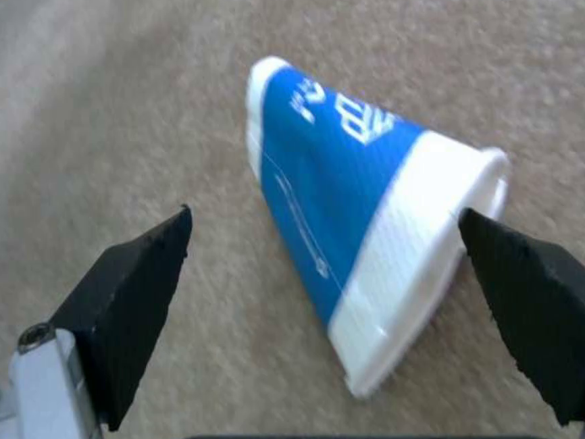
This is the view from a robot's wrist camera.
<question>From where this photo was taken, how far away is the spot at pixel column 277, row 410? Measure in mm. No need to be exact. Number only.</question>
<answer>165</answer>
<question>Give the pixel coordinates of the paper cup.</question>
<answer>column 361, row 242</answer>
